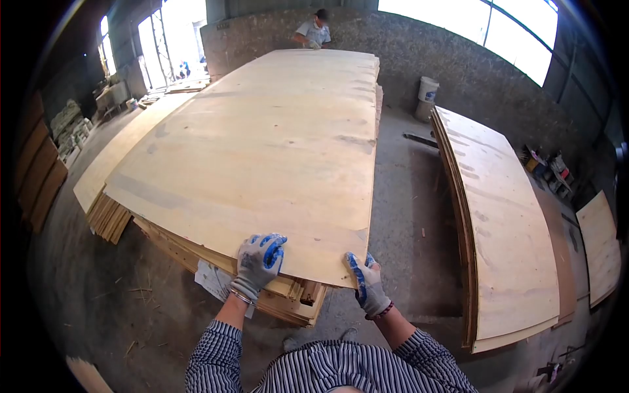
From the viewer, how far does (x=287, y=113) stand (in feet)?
2.760

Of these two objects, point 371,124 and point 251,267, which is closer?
point 251,267

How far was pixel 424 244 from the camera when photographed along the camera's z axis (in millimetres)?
1489

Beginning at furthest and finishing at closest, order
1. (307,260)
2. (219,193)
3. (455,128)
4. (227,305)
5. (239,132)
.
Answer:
(455,128) > (239,132) > (219,193) > (307,260) > (227,305)

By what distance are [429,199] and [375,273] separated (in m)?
1.613

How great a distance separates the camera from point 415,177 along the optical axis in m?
1.921

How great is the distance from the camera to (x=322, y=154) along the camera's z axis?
0.669 meters

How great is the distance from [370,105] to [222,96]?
2.847 ft

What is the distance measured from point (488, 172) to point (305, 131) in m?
1.734

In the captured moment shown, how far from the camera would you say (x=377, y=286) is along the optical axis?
1.264ft

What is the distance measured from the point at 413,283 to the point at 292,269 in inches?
50.75

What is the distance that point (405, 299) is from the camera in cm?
127.6

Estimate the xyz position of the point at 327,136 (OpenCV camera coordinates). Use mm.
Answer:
(15, -216, 732)

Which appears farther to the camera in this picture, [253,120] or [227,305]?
[253,120]

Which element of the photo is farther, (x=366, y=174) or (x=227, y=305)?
(x=366, y=174)

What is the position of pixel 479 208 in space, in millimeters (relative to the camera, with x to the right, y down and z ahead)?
(1092, 100, 1094)

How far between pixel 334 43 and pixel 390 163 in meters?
2.137

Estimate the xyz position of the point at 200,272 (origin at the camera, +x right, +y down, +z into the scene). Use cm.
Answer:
(-33.7, 21.7, 44.9)

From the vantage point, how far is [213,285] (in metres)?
0.443

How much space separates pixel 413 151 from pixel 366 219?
2.033 metres

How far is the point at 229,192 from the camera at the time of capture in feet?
1.805

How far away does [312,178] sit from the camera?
0.594m

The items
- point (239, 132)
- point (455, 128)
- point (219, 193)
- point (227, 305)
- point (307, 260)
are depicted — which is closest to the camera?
point (227, 305)
